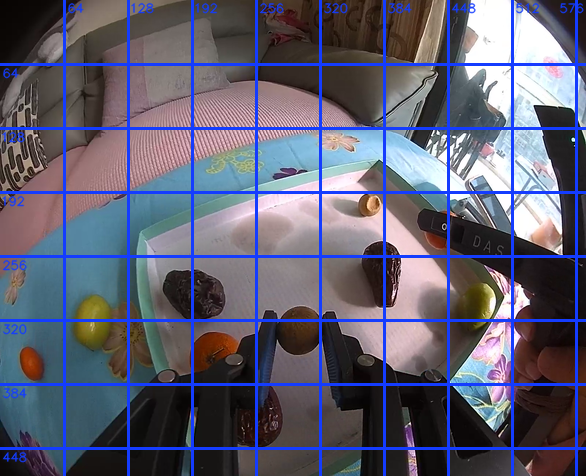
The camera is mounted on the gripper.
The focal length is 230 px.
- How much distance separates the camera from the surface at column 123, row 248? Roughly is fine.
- 8 inches
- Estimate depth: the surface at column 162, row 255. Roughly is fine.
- 7 inches
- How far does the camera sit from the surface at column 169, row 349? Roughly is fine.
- 6 inches
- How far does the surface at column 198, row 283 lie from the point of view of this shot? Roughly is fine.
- 6 inches
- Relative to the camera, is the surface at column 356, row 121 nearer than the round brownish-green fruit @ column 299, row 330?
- no
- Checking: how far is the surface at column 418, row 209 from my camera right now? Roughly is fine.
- 9 inches
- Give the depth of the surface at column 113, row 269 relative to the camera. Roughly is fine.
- 7 inches
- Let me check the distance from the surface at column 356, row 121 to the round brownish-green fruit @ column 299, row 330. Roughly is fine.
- 20 inches
